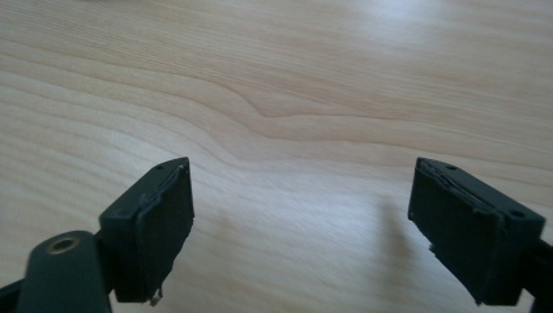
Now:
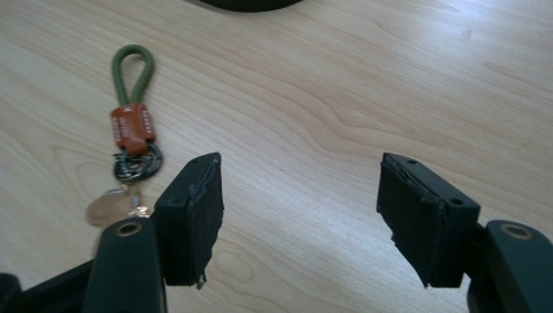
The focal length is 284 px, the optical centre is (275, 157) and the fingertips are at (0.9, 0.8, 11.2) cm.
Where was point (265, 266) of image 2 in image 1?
out of view
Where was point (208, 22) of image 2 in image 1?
[65, 15]
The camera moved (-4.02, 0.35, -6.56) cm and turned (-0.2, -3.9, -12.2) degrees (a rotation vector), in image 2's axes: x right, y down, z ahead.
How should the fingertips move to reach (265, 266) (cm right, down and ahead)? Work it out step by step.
In image 1: out of view, so can't triangulate
Depth by eye ≈ 16.4 cm
Right of the camera = (x − centre x) × depth / focal length = (265 − 275) × 16.4 / 284 = -0.6 cm
Down from the camera = (y − centre y) × depth / focal length = (266 − 157) × 16.4 / 284 = 6.3 cm
From the fingertips = (right, down, depth) − fingertips = (-0.6, 6.3, 16.4) − (0.9, 0.8, 11.2) = (-1.5, 5.5, 5.2) cm
Is that point where the fingertips would close? no
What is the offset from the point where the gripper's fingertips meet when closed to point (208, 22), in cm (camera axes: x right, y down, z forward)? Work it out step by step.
In image 1: (65, 15)
Lens distortion: small
Corrected for the turn = (65, 15) rotated by (0.2, 3.9, 12.2) degrees = (126, -18)
Shift in x = 126 − 208 = -82 px
Pixels from centre = 126 − 275 = -149 px
Depth = (focal length × move right − pixels from centre × move ahead) / shift = (284 × (-4.02) − (-149) × (-6.56)) / (-82) = (-1141.68 − 977.44) / (-82) = -2119.12 / (-82) = 25.8 cm
Right of the camera = (x − centre x) × depth / focal length = (208 − 275) × 25.8 / 284 = -6.1 cm
Down from the camera = (y − centre y) × depth / focal length = (22 − 157) × 25.8 / 284 = -12.3 cm
From the fingertips = (right, down, depth) − fingertips = (-6.1, -12.3, 25.8) − (0.9, 0.8, 11.2) = (-7.0, -13.1, 14.6) cm
Is that point where the fingertips would close? no
